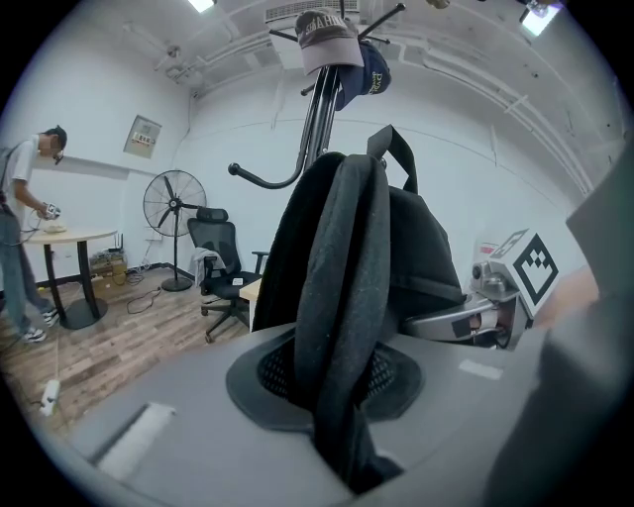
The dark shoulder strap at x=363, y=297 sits seven centimetres from the camera.
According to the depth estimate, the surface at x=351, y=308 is seven centimetres from the camera.
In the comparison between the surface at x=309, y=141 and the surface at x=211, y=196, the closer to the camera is the surface at x=309, y=141.
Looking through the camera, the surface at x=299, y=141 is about one hundred thirty-one centimetres away.
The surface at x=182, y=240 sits one hundred sixty-seven centimetres from the camera.
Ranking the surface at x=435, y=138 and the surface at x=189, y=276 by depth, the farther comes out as the surface at x=189, y=276.
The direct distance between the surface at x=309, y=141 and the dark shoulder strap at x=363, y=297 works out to twenty-six centimetres.
